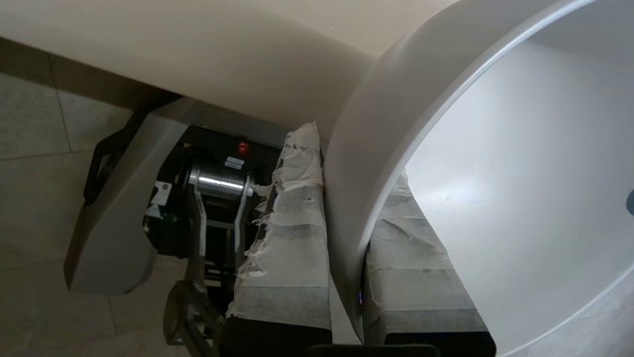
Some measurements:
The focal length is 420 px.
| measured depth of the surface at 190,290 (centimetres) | 78.9 |
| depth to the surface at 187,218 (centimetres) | 101.7 |
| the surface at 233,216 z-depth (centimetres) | 102.1 |
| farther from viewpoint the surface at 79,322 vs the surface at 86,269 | surface at 79,322 |
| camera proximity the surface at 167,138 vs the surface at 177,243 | surface at 167,138 |
